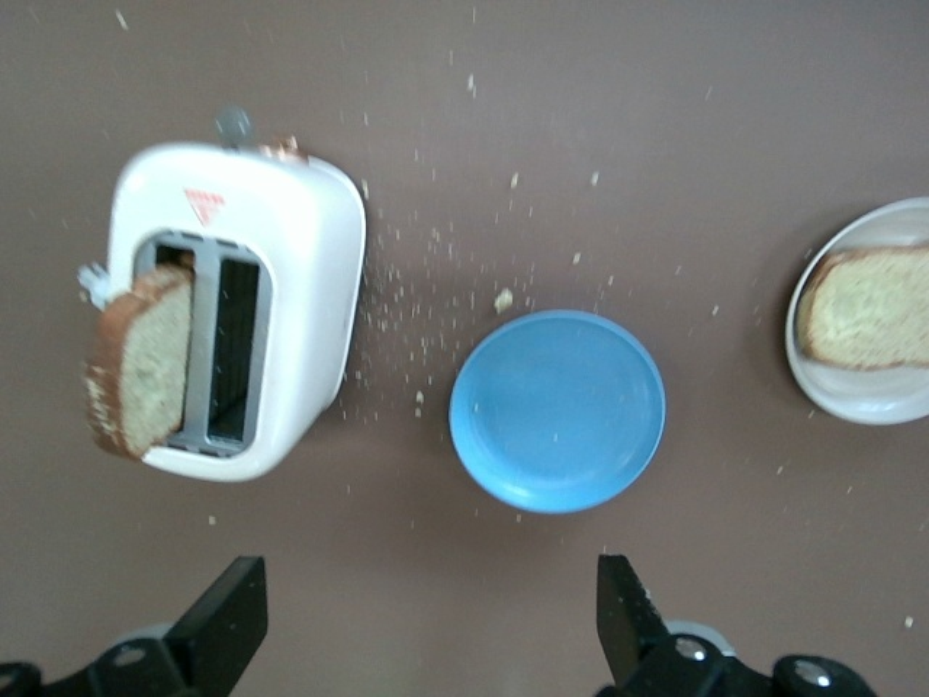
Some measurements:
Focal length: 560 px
> Based on the image, is the blue plate at [556, 414] less than 0.33 m across?
Yes
> Which side of the bread slice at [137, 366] is the blue plate at [556, 414] on in the image, left or right?
right
> to bring the bread slice to the blue plate at [556, 414], closer to camera or farther from camera?
farther
> Seen from the wrist camera, is moving the blue plate at [556, 414] toward the white toaster a move to the right or to the left?
left
